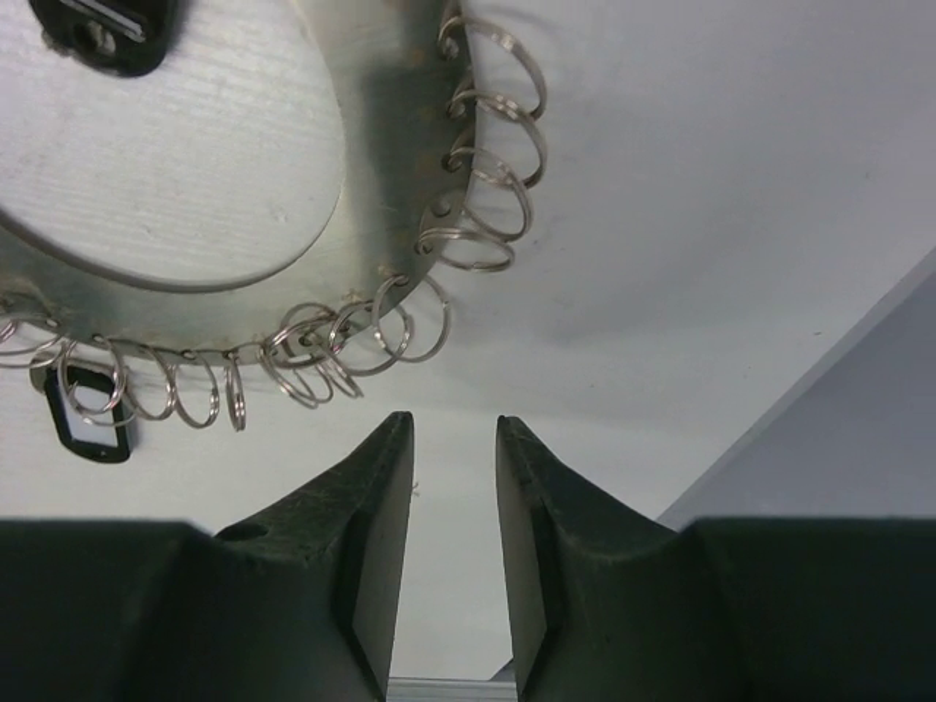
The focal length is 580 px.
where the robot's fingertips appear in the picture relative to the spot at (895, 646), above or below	above
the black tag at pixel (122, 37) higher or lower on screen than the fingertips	higher
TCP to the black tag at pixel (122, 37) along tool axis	1.1 in
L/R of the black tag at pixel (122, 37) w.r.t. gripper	left
